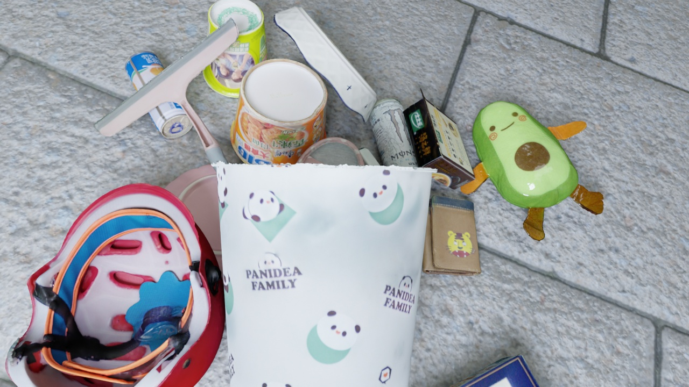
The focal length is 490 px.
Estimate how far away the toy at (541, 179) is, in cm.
77.9
